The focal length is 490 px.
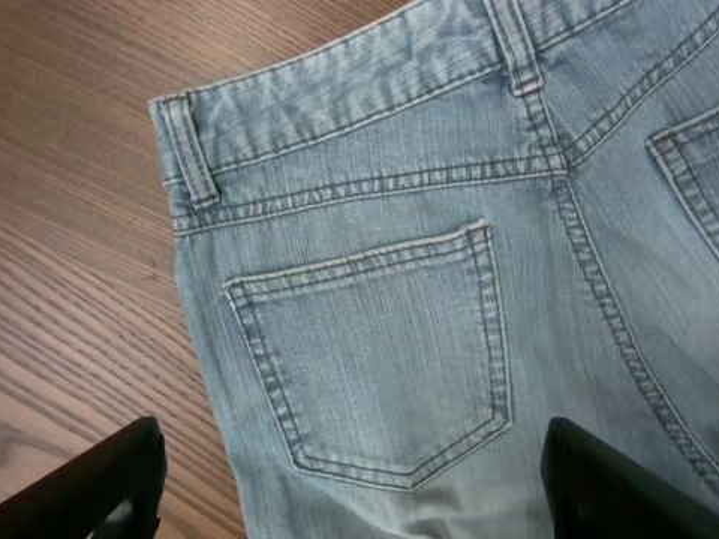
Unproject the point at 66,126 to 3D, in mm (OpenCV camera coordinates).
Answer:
(-148, -72, 243)

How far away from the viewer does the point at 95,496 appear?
0.231 ft

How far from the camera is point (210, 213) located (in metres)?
0.246

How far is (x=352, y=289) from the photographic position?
0.817 feet

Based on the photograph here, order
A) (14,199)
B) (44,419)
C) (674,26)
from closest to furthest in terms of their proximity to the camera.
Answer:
(674,26)
(14,199)
(44,419)

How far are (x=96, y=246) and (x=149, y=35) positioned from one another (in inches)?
4.30

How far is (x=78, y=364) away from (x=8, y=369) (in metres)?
0.042

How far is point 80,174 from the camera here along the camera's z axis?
0.247 m

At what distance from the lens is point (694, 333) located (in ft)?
0.798

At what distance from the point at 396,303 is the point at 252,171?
0.321ft

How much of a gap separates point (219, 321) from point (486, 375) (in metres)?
0.143

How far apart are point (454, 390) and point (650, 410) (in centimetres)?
10.2

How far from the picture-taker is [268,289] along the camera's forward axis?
0.252 metres

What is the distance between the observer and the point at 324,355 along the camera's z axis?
256 mm

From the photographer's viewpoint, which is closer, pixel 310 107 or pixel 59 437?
pixel 310 107

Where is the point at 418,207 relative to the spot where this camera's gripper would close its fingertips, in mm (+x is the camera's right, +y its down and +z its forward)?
(30, -65, 145)

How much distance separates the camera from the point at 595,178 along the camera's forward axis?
0.764 ft

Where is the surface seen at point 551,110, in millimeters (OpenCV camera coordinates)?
(91, -75, 229)

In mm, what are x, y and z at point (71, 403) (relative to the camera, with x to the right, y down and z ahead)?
(-162, 76, 271)

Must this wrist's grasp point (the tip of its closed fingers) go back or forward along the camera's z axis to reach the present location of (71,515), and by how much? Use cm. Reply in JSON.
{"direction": "back", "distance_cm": 3.0}

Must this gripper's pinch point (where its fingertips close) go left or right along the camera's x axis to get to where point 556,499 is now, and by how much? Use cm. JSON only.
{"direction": "right", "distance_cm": 3.8}

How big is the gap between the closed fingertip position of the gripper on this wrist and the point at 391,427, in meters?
0.175

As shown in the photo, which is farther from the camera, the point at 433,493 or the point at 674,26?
the point at 433,493

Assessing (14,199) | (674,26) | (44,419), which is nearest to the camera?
(674,26)

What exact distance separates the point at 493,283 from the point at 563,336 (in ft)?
0.150

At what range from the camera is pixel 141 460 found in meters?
0.086
